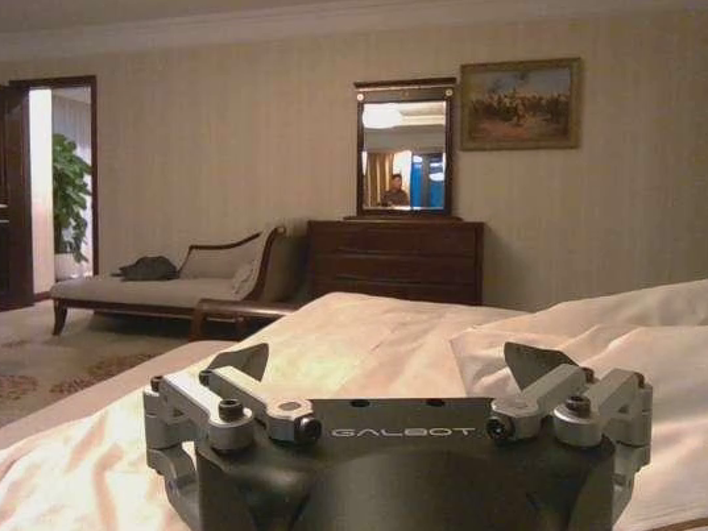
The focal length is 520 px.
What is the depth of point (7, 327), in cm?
384.4
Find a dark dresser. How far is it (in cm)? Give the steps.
Position in the image: (414, 260)
Opposite edges: (309, 261), (481, 261)
Size in pixels = 481 − 309 = 172 px
Physical size ≈ 110.7 cm
Distance from the camera = focal length × physical size / size in pixels = 520 × 110.7 / 172 = 334.7 cm
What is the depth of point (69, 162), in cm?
487.6
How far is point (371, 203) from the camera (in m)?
3.749
